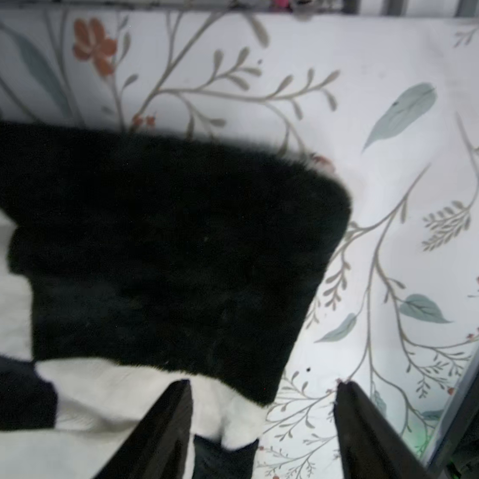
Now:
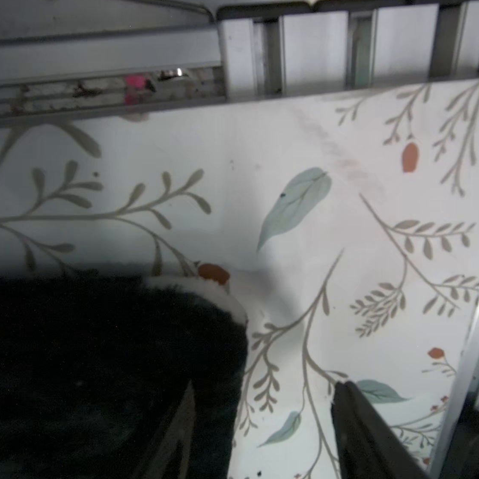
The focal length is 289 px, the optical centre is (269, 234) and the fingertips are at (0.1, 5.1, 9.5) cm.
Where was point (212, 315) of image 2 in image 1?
[329, 192]
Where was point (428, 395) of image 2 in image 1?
[468, 322]
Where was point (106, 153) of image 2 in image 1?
[272, 45]
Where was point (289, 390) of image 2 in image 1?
[353, 291]
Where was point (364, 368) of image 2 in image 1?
[420, 282]
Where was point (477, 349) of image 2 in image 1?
out of view
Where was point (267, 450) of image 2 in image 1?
[320, 347]
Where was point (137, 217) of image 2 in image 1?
[279, 104]
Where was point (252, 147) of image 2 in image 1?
[382, 56]
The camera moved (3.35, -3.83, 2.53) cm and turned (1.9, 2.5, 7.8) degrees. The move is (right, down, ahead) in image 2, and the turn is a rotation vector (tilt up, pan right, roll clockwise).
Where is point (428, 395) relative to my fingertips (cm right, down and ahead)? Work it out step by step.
Same point in image 1: (468, 322)
Lens distortion: small
Corrected for the turn = (468, 322) rotated by (-1.9, -2.5, -7.8) degrees = (462, 303)
Shift in y = 303 - 395 = -92 px
Pixels from centre = 303 - 234 = 69 px
Depth = (focal length · move down - pixels from centre · move ahead) / shift = (289 · (-3.83) - 69 · 2.53) / (-92) = (-1106.87 - 174.57) / (-92) = -1281.44 / (-92) = 13.9 cm
Right of the camera ≈ 7.7 cm
Down from the camera ≈ 7.3 cm
Offset = (right, down, depth) - fingertips = (7.7, 7.3, 13.9) - (0.1, 5.1, 9.5) = (7.6, 2.2, 4.4) cm
Between the fingers? no
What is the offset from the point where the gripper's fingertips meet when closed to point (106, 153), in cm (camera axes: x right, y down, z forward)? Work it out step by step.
Same point in image 1: (272, 45)
Lens distortion: small
Corrected for the turn = (272, 45) rotated by (-1.9, -2.5, -7.8) degrees = (235, 60)
Shift in x = 235 - 106 = 129 px
Pixels from centre = 235 - 269 = -34 px
Depth = (focal length · move right - pixels from centre · move ahead) / shift = (289 · 3.35 - (-34) · 2.53) / 129 = (968.15 - (-86.02)) / 129 = 1054.17 / 129 = 8.2 cm
Right of the camera ≈ -4.6 cm
Down from the camera ≈ -2.1 cm
Offset = (right, down, depth) - fingertips = (-4.6, -2.1, 8.2) - (0.1, 5.1, 9.5) = (-4.7, -7.2, -1.3) cm
Between the fingers? no
